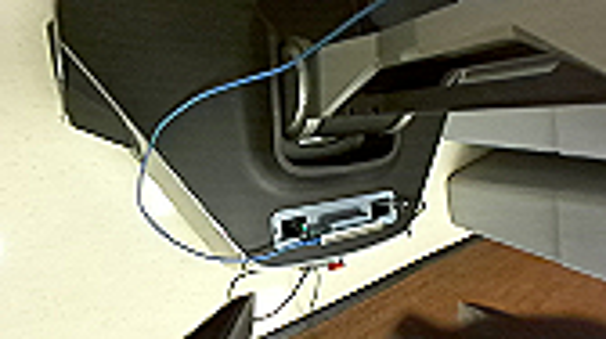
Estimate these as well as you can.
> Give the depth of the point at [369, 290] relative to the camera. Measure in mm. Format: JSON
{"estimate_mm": 990}
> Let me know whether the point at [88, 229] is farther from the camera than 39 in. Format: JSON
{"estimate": false}
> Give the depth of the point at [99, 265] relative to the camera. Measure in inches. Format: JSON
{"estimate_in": 25.7}
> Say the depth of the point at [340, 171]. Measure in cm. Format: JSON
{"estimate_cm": 46.0}
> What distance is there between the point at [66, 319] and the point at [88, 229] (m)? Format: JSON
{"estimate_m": 0.183}
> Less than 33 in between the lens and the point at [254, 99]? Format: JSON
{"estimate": true}
